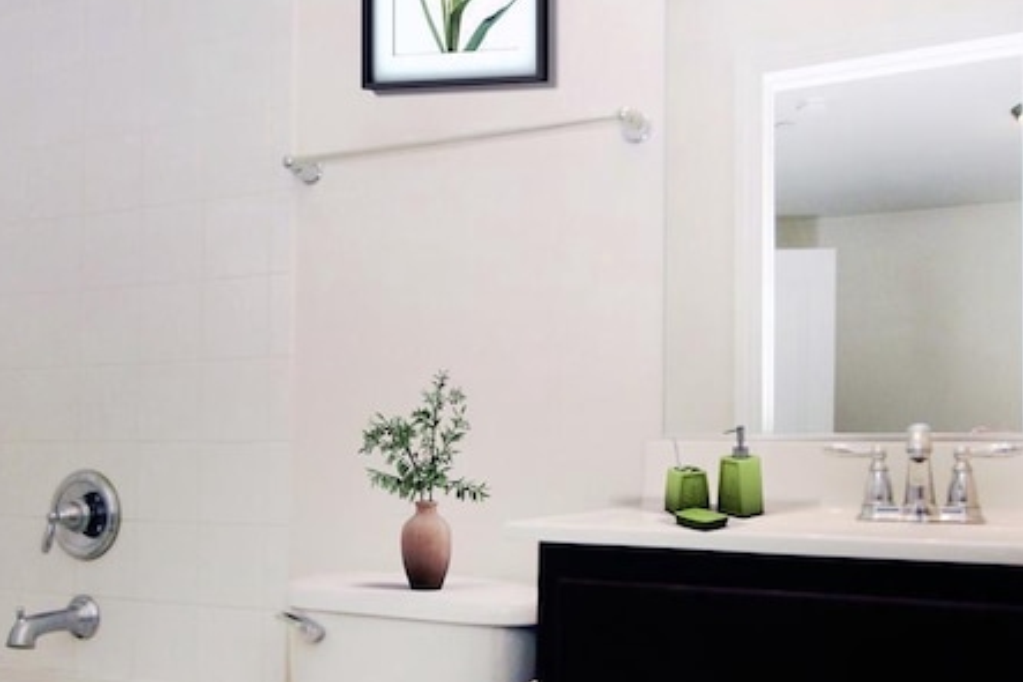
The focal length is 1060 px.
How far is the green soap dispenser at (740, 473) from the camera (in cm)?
147.4
